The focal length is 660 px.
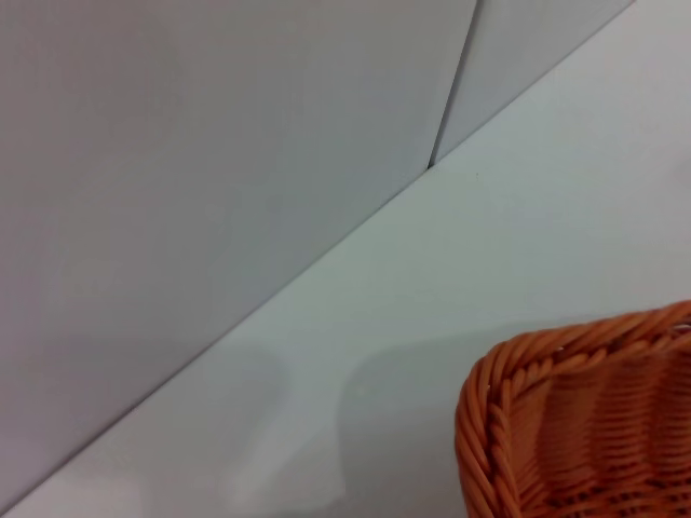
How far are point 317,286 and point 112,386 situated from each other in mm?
107

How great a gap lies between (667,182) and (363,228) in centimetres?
18.0

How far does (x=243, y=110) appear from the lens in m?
0.189

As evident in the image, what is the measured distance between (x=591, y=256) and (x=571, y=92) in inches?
4.64

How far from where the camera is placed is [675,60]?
43.1cm

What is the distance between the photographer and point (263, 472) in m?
0.278

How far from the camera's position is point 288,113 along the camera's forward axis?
209mm

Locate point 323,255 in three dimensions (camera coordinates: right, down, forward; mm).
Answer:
(-8, -3, 330)

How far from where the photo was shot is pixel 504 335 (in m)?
0.320

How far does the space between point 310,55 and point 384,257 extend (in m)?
0.153

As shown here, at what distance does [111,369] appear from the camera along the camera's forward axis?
0.246 m

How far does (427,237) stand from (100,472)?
0.188 meters

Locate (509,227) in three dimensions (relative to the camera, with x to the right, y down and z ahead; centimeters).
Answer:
(9.1, -1.9, 35.2)

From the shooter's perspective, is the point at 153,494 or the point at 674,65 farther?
the point at 674,65

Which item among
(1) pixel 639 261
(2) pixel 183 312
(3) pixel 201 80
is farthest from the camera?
(1) pixel 639 261

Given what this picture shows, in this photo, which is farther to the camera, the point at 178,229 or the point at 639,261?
the point at 639,261

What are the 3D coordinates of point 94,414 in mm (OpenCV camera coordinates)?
(-97, 61, 265)

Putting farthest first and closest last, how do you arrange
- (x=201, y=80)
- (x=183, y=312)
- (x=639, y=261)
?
1. (x=639, y=261)
2. (x=183, y=312)
3. (x=201, y=80)

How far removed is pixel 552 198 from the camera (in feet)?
1.200

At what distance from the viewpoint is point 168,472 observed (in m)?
0.275

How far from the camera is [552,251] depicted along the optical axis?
0.346m

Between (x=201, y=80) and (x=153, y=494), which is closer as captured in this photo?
(x=201, y=80)
